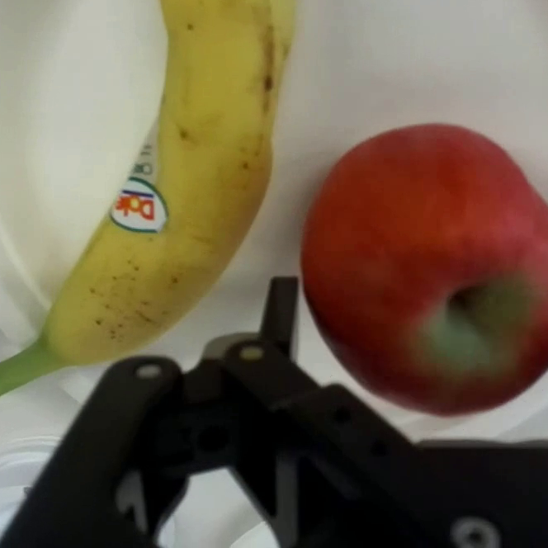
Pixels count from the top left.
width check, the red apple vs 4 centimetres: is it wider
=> yes
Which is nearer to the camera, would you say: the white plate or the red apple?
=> the red apple
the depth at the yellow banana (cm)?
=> approximately 16 centimetres
